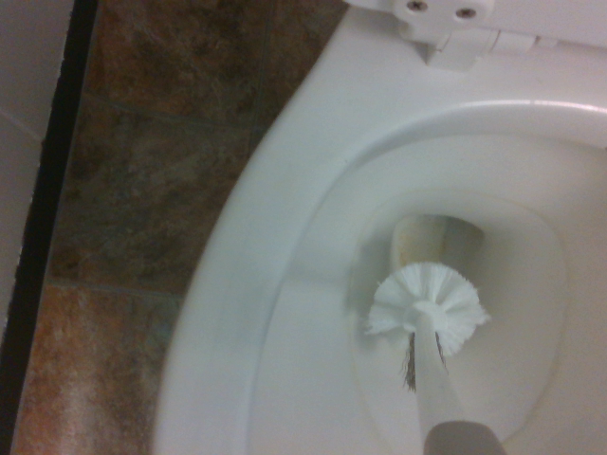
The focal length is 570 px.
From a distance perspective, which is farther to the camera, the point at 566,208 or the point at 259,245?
the point at 566,208

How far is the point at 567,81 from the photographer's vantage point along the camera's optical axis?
0.284 m

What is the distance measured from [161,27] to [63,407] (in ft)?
1.383

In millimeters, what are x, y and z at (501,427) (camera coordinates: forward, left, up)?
(436, -148, -150)

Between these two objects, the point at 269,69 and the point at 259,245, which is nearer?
the point at 259,245

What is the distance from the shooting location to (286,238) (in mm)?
264

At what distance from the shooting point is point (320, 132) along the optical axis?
0.891 feet

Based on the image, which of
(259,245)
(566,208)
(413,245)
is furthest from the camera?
(413,245)

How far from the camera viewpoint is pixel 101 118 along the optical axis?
62.6 centimetres

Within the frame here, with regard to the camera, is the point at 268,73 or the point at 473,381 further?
the point at 268,73

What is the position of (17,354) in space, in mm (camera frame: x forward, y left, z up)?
(570, 281, -125)

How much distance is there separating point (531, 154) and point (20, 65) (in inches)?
16.37

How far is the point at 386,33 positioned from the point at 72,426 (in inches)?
20.39

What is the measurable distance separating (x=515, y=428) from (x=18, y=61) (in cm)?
49.5

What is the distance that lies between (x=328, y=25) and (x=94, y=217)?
0.344 metres

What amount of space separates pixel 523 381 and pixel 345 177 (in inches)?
10.32

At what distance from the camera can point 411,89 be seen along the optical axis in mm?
278

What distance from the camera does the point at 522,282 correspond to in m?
0.468

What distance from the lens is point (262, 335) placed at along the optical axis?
0.853ft

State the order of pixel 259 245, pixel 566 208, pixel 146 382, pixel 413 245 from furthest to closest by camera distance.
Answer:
pixel 146 382
pixel 413 245
pixel 566 208
pixel 259 245

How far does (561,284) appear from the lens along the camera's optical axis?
0.440 metres

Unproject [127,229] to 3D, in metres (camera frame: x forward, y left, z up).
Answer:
(0.626, 0.191, -0.002)

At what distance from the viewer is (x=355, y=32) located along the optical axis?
273mm
